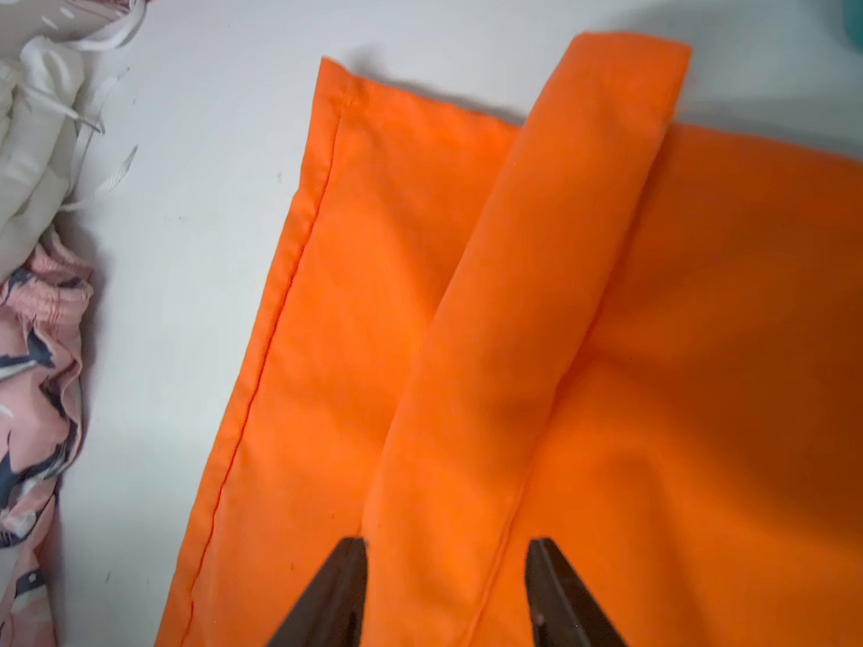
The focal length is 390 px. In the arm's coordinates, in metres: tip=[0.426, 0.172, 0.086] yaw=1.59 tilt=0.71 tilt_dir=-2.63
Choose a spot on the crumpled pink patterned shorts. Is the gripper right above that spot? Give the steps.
Crumpled pink patterned shorts: pixel (4, 399)
Where the gripper would land: (497, 505)
Gap right in the image ≈ -0.326 m
Gap up in the image ≈ 0.032 m
Image right, in the arm's axes = (cos(yaw), sin(yaw)) = (cos(1.59), sin(1.59)) = (-0.019, 1.000)
Image up, in the arm's axes = (-sin(yaw), cos(yaw)) = (-1.000, -0.019)
Move = gap right × image right + gap up × image up = -0.326 × (-0.019, 1.000) + 0.032 × (-1.000, -0.019) = (-0.026, -0.327) m
Target = tip + move = (0.426, 0.172) + (-0.026, -0.327) = (0.400, -0.155) m
Distance to move = √((-0.026)² + (-0.327)²) = 0.328 m
Lined up (within 0.02 m)? 0.328 ≥ 0.02, so no
